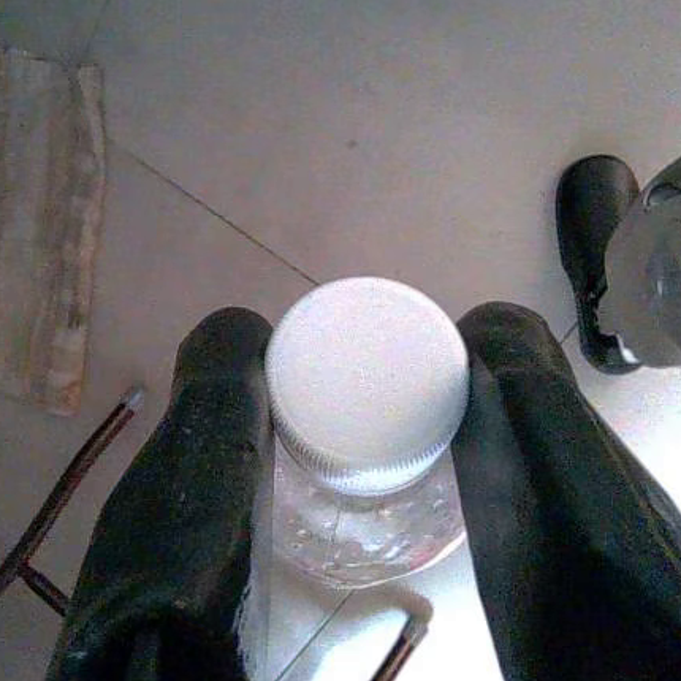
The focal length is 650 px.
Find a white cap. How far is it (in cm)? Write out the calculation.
Pixel: (366, 360)
Edges: (352, 280), (387, 492)
Size in the image = √((387 - 352)² + (492 - 280)²) = 215 px
True size ≈ 2.9 cm
Depth = focal length × true size / size in the image = 650 × 2.9 / 215 = 8.8 cm
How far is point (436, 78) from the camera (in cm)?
59.5
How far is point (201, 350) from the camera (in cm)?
8.6
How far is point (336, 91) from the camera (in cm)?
62.5
